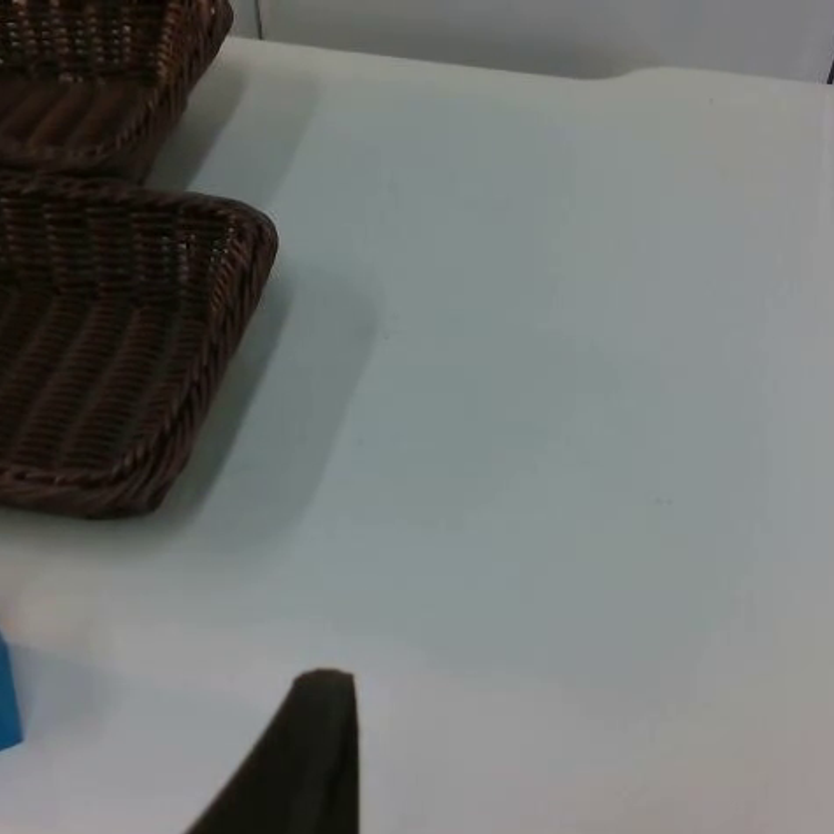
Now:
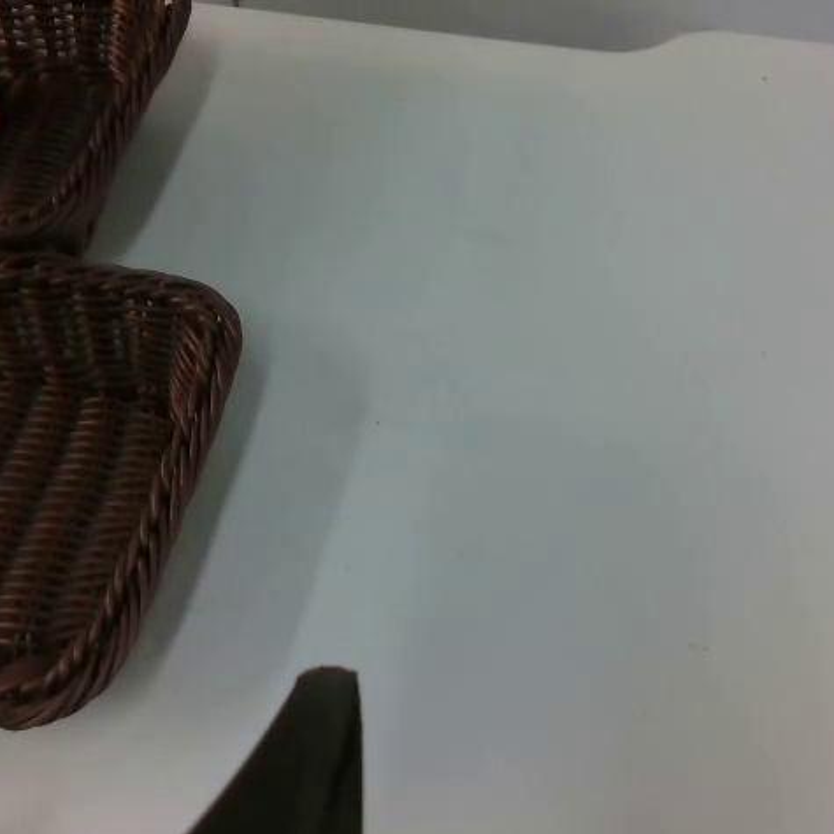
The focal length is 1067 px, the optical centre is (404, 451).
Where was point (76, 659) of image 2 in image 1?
[139, 457]
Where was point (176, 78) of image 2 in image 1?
[212, 89]
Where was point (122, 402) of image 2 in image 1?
[166, 312]
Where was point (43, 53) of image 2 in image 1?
[99, 60]
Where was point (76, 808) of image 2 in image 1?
[122, 616]
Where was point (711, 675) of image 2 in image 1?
[678, 520]
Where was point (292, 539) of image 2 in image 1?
[313, 420]
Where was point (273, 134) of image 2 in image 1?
[295, 130]
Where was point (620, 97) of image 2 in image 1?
[591, 111]
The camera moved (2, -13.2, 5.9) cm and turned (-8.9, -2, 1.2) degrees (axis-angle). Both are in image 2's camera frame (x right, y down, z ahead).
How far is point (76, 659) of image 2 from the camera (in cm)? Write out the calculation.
Match in image 1: (139, 457)
Lens distortion: small
With the camera's turn undone = (139, 457) rotated by (8.9, 2, -1.2) degrees = (174, 296)
Parallax in y = 296 - 659 = -363 px
Pixels from centre = 296 - 451 = -155 px
Depth = (focal length * move down - pixels from centre * move ahead) / parallax = (1067 * (-13.2) - (-155) * 5.9) / (-363) = (-14084.4 - (-914.5)) / (-363) = -13169.9 / (-363) = 36.3 cm
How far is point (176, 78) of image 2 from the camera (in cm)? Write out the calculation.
Match in image 1: (212, 89)
Lens distortion: small
With the camera's turn undone = (212, 89) rotated by (8.9, 2, -1.2) degrees = (229, -101)
Parallax in y = -101 - 78 = -179 px
Pixels from centre = -101 - 451 = -552 px
Depth = (focal length * move down - pixels from centre * move ahead) / parallax = (1067 * (-13.2) - (-552) * 5.9) / (-179) = (-14084.4 - (-3256.8)) / (-179) = -10827.6 / (-179) = 60.5 cm
